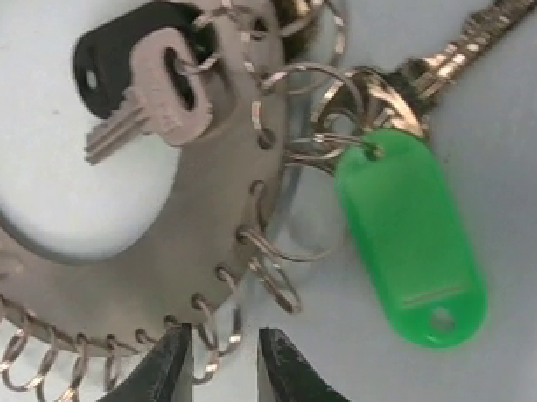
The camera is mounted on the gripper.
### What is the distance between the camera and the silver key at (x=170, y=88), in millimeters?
158 mm

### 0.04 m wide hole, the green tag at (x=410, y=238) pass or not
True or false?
true

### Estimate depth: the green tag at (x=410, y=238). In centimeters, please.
14.5 cm

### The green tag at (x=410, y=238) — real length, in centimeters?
4.9 cm

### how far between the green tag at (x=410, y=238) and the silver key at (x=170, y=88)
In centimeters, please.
6.4 cm

